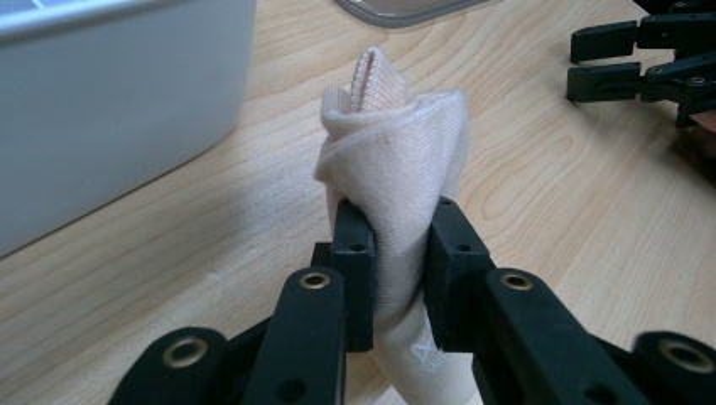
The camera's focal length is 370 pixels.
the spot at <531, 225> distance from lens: 18.8 cm
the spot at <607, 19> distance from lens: 34.8 cm
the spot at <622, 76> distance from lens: 22.6 cm
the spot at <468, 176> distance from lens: 19.1 cm
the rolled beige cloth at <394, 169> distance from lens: 8.4 cm
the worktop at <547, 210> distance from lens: 19.7 cm
